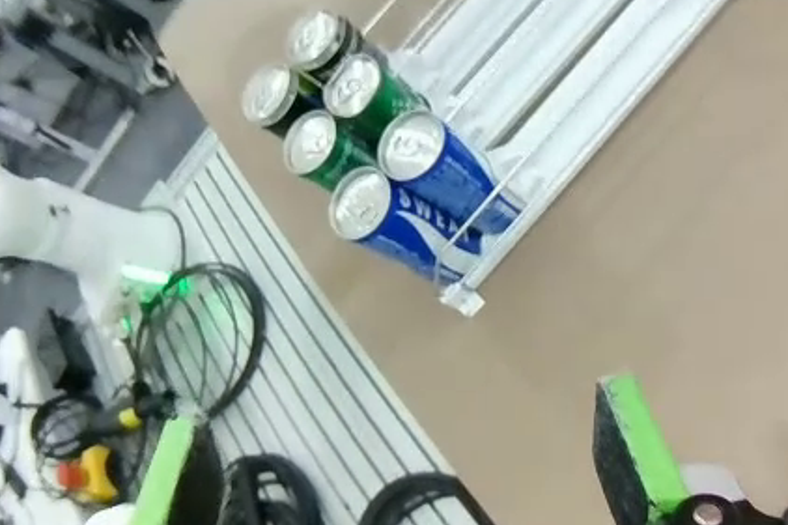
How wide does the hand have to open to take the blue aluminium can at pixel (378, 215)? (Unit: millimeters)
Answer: around 46 mm
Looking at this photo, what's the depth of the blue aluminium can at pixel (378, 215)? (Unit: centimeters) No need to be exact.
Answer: around 44 cm
